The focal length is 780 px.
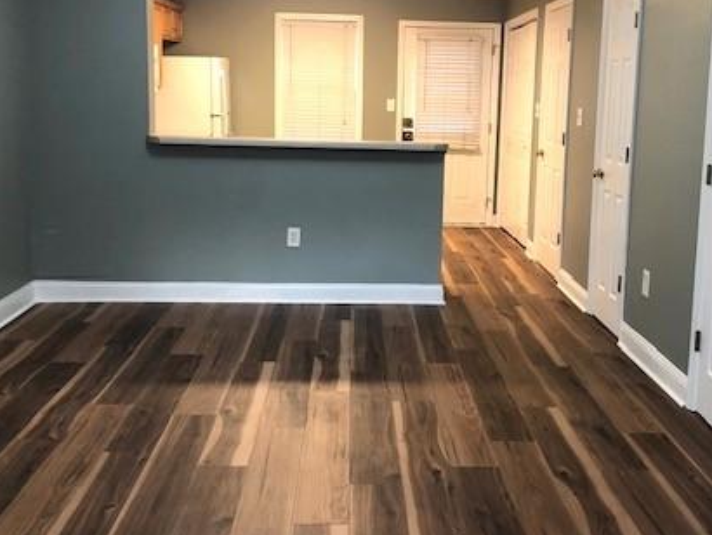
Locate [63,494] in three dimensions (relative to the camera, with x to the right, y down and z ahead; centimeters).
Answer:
(-99, 76, 279)

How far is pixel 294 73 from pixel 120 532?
5.75 meters

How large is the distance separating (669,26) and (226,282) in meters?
3.12

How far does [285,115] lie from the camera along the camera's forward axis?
7697 mm

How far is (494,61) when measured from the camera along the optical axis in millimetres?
7668

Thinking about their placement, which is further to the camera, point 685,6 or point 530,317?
point 530,317

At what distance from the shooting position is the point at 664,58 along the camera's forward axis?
12.2ft

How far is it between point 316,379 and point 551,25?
3.61 meters

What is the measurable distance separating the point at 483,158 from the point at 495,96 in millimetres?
654

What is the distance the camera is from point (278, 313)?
4960 mm

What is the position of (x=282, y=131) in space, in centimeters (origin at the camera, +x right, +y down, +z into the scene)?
(-73, -135, 769)

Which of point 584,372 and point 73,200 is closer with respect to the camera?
point 584,372

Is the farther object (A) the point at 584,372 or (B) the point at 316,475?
(A) the point at 584,372

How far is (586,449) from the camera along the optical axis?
10.2 feet

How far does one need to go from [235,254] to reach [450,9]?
3.82m

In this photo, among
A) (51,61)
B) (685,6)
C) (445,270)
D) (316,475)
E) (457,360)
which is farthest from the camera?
(445,270)

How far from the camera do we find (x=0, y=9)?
175 inches

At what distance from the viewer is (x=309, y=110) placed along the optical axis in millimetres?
7707

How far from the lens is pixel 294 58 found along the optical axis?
759 cm

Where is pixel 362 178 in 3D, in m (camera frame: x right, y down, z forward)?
(0.04, -0.59, 5.10)

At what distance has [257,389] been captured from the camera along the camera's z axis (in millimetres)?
3721

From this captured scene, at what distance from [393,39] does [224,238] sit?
340cm

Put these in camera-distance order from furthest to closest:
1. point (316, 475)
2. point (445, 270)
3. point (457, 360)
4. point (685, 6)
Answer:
1. point (445, 270)
2. point (457, 360)
3. point (685, 6)
4. point (316, 475)
